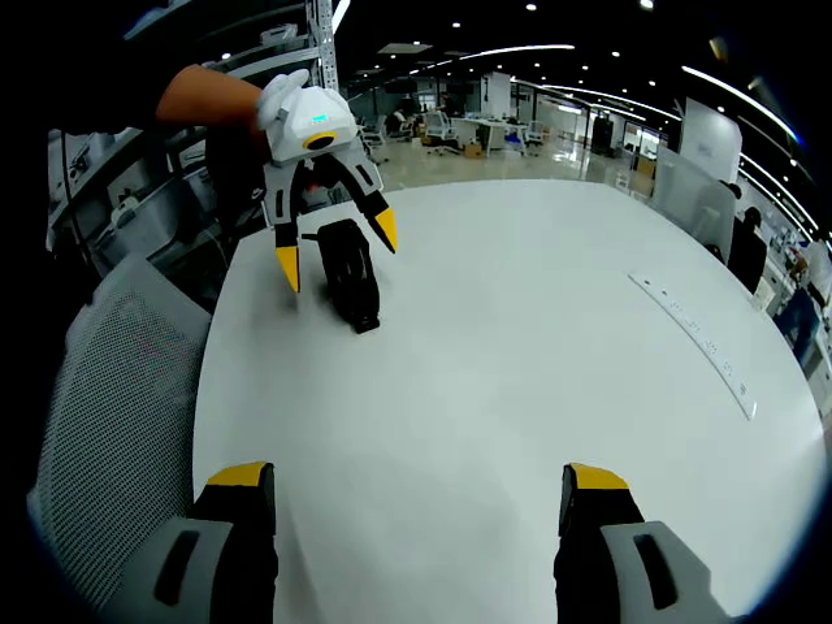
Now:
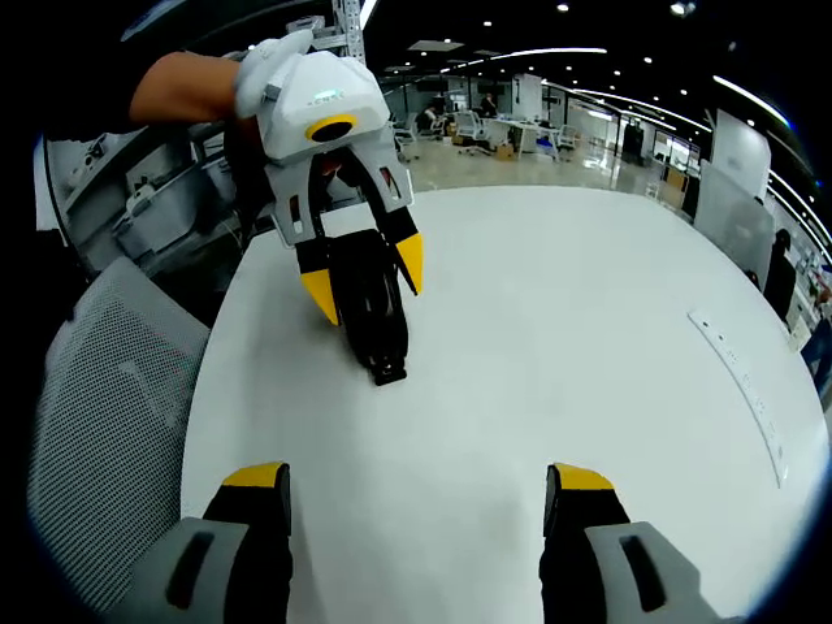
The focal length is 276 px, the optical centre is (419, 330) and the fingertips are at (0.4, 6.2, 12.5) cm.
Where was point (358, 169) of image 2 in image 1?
[338, 167]
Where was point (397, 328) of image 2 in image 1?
[370, 289]
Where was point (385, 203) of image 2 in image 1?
[362, 189]
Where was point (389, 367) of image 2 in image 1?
[366, 317]
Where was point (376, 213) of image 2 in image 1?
[356, 197]
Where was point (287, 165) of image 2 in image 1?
[283, 166]
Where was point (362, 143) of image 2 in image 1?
[340, 150]
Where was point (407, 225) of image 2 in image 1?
[381, 203]
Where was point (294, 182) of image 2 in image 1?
[282, 179]
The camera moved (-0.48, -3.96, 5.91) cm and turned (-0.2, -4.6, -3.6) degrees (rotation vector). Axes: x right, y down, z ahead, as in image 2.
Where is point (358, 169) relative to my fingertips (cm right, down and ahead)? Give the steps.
Same point in image 1: (338, 167)
Lens distortion: too large to triangulate
Depth ≈ 17.1 cm
Right of the camera ≈ -4.5 cm
Down from the camera ≈ -11.6 cm
From the fingertips = (right, down, depth) - fingertips = (-4.5, -11.6, 17.1) - (0.4, 6.2, 12.5) = (-4.9, -17.8, 4.6) cm
Would closing now pinch that exact spot? no
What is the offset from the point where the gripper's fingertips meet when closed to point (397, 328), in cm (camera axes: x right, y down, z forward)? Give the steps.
Same point in image 1: (370, 289)
Lens distortion: small
Without the rotation = (370, 289) rotated by (0.2, 4.6, 3.6) degrees = (395, 286)
Disparity in y = 286 - 328 = -42 px
Pixels from centre = 286 - 330 = -44 px
Depth = (focal length * move down - pixels from centre * move ahead) / disparity = (276 * (-3.96) - (-44) * 5.91) / (-42) = (-1092.96 - (-260.04)) / (-42) = -832.92 / (-42) = 19.8 cm
Right of the camera = (x - centre x) * depth / focal length = (397 - 419) * 19.8 / 276 = -1.6 cm
Down from the camera = (y - centre y) * depth / focal length = (328 - 330) * 19.8 / 276 = -0.1 cm
From the fingertips = (right, down, depth) - fingertips = (-1.6, -0.1, 19.8) - (0.4, 6.2, 12.5) = (-2.0, -6.3, 7.3) cm
Would closing now pinch that exact spot? no
